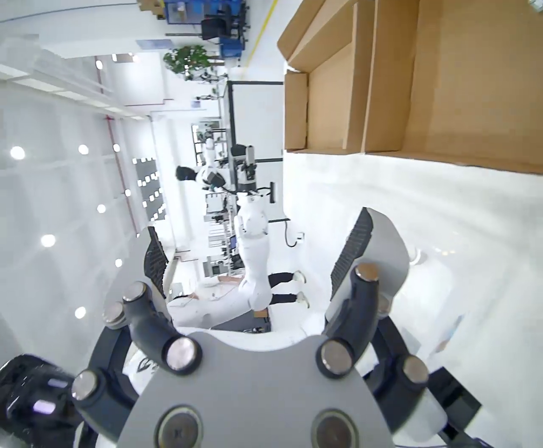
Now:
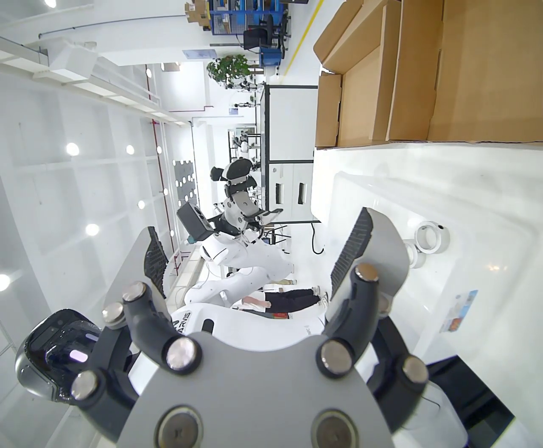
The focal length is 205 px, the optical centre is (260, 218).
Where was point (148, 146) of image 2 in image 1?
[104, 144]
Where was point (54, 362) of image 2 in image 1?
[17, 416]
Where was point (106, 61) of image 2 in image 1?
[50, 54]
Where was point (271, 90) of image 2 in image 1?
[234, 86]
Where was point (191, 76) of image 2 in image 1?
[147, 67]
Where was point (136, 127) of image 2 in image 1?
[89, 124]
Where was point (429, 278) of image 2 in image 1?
[408, 289]
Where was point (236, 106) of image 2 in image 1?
[197, 99]
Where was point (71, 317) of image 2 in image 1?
[32, 362]
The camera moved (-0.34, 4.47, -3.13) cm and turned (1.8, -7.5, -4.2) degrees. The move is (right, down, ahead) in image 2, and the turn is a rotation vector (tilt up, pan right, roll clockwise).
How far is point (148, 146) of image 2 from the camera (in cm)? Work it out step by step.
Match in image 1: (104, 144)
Lens distortion: small
Without the rotation = (104, 144) rotated by (-1.8, 7.5, 4.2) degrees = (149, 148)
Shift in y = 148 - 146 = 2 px, too small to triangulate
Estimated depth ~ 582.6 cm
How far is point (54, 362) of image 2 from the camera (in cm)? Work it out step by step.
Match in image 1: (17, 416)
Lens distortion: too large to triangulate
Estimated depth ~ 38.6 cm
